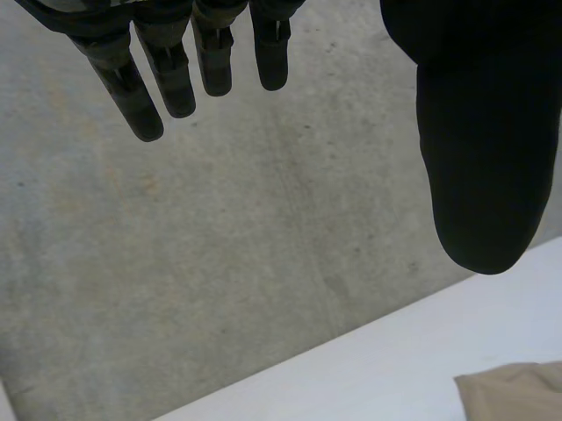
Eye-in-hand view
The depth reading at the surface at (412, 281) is 745mm.
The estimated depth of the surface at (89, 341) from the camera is 598mm.
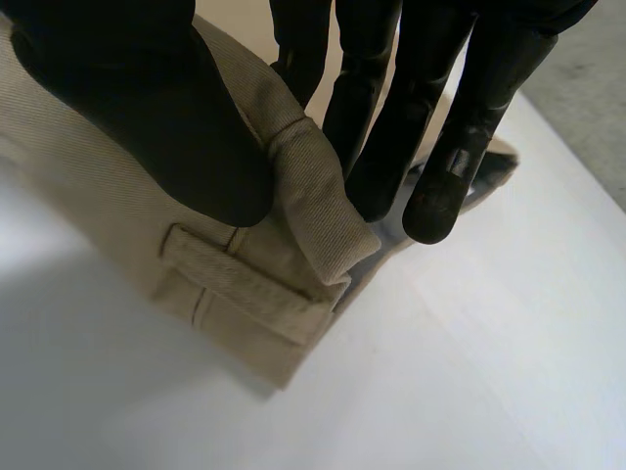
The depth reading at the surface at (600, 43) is 543mm.
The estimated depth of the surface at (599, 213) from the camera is 534mm.
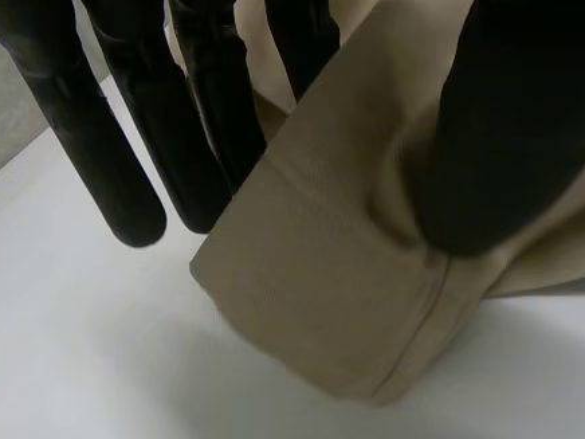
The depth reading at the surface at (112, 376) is 277mm.
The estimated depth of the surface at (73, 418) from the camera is 265mm.
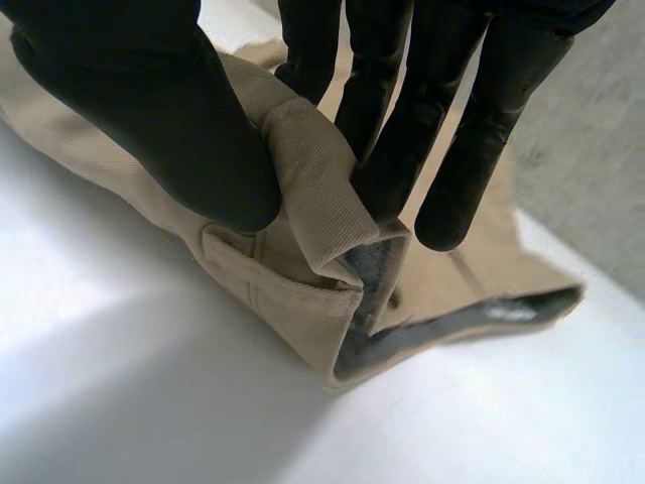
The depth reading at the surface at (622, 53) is 507mm.
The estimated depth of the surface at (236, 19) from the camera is 666mm.
